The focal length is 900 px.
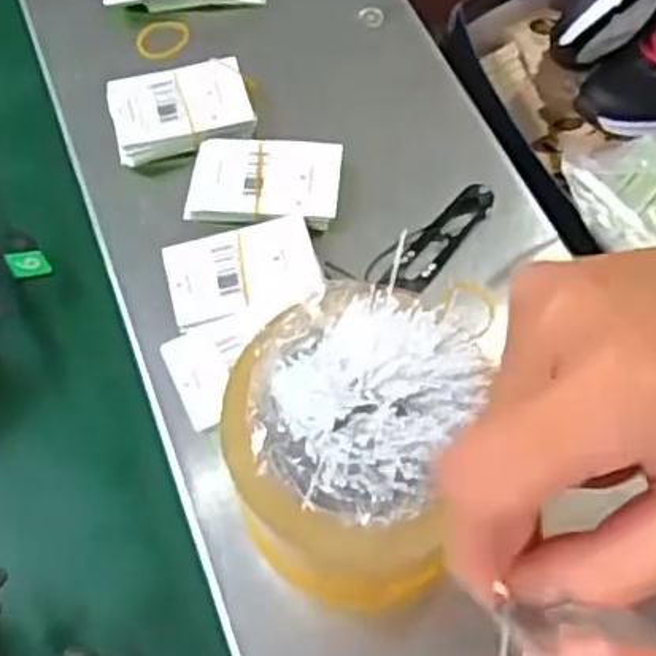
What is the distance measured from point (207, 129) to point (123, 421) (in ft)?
0.591

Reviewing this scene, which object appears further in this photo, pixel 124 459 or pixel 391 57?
pixel 391 57

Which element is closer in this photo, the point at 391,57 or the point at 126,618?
the point at 126,618

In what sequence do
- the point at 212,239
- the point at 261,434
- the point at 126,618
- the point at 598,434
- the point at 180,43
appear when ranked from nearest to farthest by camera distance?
the point at 598,434 < the point at 261,434 < the point at 126,618 < the point at 212,239 < the point at 180,43

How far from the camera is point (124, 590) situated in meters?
0.446

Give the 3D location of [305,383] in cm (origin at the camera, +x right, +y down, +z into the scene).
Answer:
(-0.8, 2.0, 32.4)

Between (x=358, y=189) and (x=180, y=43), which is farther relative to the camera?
(x=180, y=43)

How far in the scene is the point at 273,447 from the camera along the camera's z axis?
316mm

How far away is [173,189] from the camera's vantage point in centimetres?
52.8

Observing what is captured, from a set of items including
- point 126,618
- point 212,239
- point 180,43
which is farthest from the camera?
point 180,43

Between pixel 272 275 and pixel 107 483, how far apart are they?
13.6 centimetres

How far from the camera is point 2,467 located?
1.559 ft

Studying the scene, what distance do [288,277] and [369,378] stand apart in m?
0.159

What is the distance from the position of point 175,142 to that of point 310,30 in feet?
0.457

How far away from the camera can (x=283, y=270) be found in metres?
0.474

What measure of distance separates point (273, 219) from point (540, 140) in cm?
26.5

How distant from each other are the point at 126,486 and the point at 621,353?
12.76 inches

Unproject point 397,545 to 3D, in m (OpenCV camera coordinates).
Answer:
(0.025, 0.077, 0.324)

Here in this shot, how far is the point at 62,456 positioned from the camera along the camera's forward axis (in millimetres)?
470

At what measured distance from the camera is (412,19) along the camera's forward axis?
59.1 centimetres

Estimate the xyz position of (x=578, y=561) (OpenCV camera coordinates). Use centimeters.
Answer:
(5.7, 5.3, 20.9)

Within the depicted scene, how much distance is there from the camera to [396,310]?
33.2 cm

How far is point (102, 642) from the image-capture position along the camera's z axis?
1.446 ft
